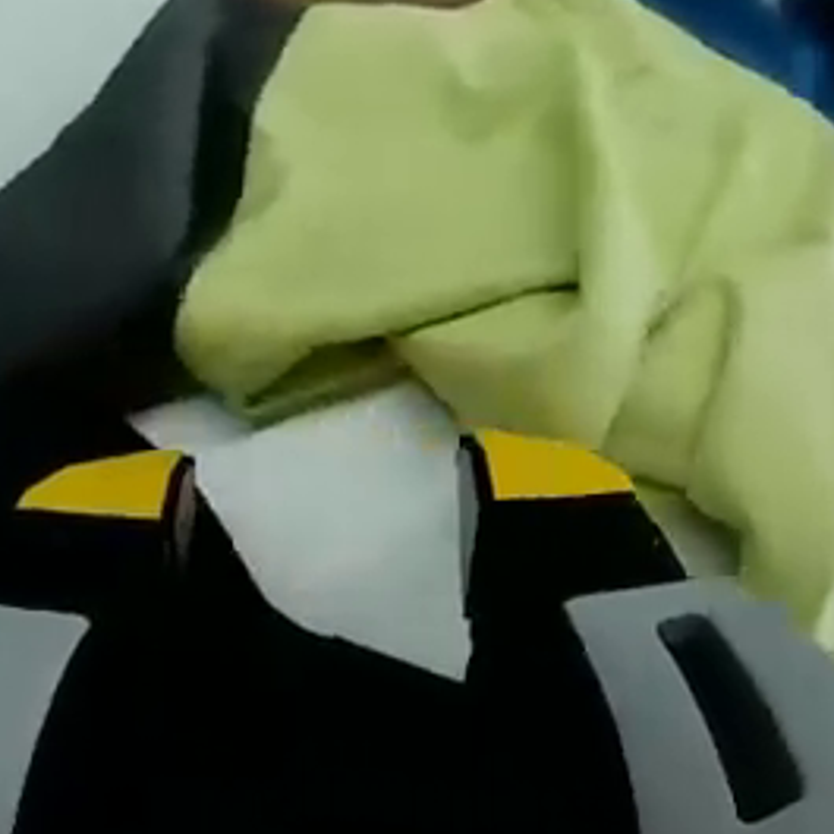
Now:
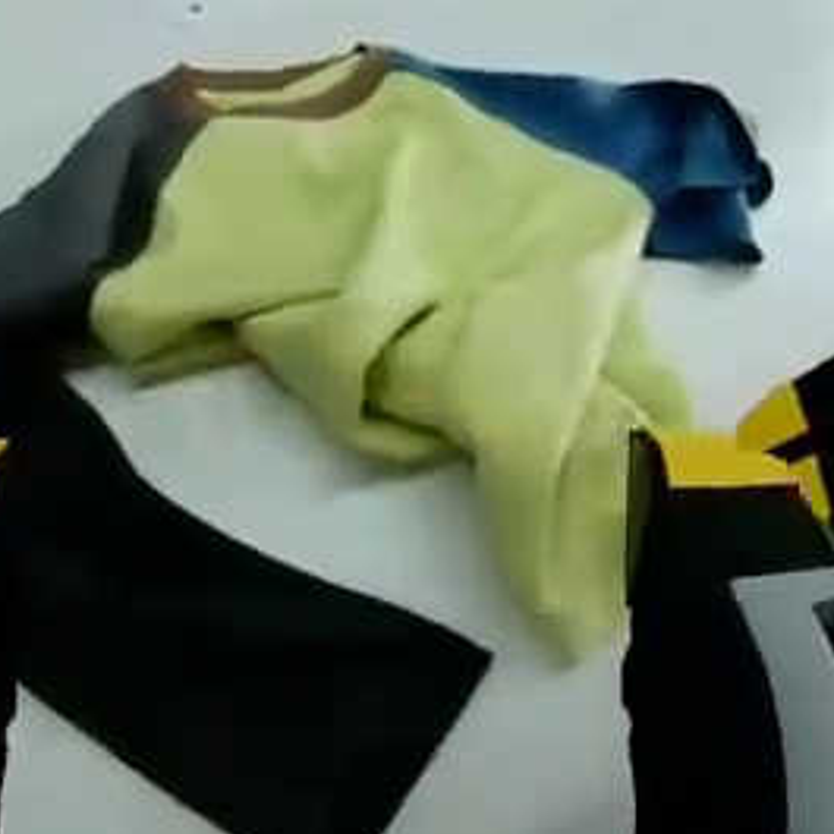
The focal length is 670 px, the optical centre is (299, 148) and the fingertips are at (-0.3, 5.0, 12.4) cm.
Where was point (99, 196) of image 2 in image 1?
[170, 130]
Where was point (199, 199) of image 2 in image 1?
[309, 131]
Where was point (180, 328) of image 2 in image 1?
[312, 349]
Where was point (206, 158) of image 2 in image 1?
[309, 66]
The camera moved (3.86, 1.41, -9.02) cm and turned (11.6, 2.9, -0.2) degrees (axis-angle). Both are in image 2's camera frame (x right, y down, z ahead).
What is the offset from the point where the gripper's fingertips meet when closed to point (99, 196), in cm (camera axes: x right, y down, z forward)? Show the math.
Match in image 1: (170, 130)
Lens distortion: small
With the camera's turn undone = (170, 130) rotated by (-11.6, -2.9, 0.2) degrees = (132, 267)
Parallax in y = 267 - 196 = 71 px
Pixels from centre = 267 - 148 = 119 px
Depth = (focal length * move down - pixels from centre * move ahead) / parallax = (670 * 1.41 - 119 * (-9.02)) / 71 = (944.7 - (-1073.38)) / 71 = 2018.08 / 71 = 28.4 cm
Right of the camera: about -8.8 cm
Down from the camera: about 2.1 cm
Offset = (right, down, depth) - fingertips = (-8.8, 2.1, 28.4) - (-0.3, 5.0, 12.4) = (-8.5, -2.9, 16.0) cm
Is that point where the fingertips would close? no
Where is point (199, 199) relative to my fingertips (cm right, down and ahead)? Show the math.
Match in image 1: (309, 131)
Lens distortion: small
With the camera's turn undone = (309, 131) rotated by (-11.6, -2.9, 0.2) degrees = (275, 268)
Parallax in x = 275 - 199 = 76 px
Pixels from centre = 275 - 299 = -24 px
Depth = (focal length * move right - pixels from centre * move ahead) / parallax = (670 * 3.86 - (-24) * (-9.02)) / 76 = (2586.2 - 216.48) / 76 = 2369.72 / 76 = 31.2 cm
Right of the camera = (x - centre x) * depth / focal length = (199 - 299) * 31.2 / 670 = -4.7 cm
Down from the camera = (y - centre y) * depth / focal length = (199 - 148) * 31.2 / 670 = 2.4 cm
Offset = (right, down, depth) - fingertips = (-4.7, 2.4, 31.2) - (-0.3, 5.0, 12.4) = (-4.4, -2.6, 18.8) cm
Is that point where the fingertips would close? no
